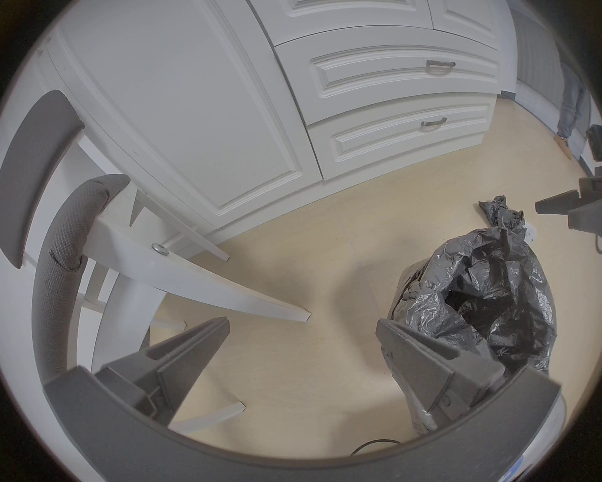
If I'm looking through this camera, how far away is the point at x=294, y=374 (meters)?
Roughly 0.328 m
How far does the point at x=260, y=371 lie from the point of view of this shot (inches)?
Roughly 13.9 in
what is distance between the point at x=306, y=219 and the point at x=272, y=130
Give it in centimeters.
Roughly 29.2 cm
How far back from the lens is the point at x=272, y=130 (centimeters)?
Roughly 32.4 cm
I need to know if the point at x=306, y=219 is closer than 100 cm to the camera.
Yes
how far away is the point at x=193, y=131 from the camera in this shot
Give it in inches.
Roughly 10.8 in
